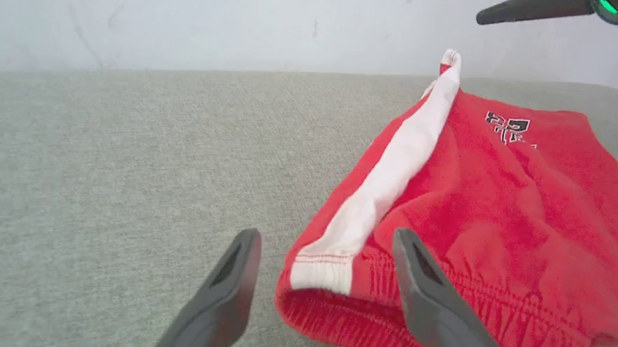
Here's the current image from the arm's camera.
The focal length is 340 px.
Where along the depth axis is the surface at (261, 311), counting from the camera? 14.5 centimetres.
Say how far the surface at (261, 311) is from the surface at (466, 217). 10.7 centimetres.
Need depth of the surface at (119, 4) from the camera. 38.5 centimetres.
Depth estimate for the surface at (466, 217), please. 16.6 centimetres.
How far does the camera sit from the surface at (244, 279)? 8.3 centimetres.
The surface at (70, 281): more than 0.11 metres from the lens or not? Yes.
